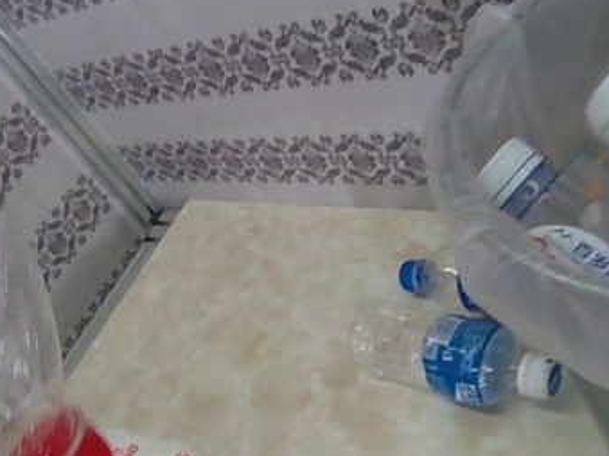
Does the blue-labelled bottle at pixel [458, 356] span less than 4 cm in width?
No.
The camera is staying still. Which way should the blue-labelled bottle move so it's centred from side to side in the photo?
Left.
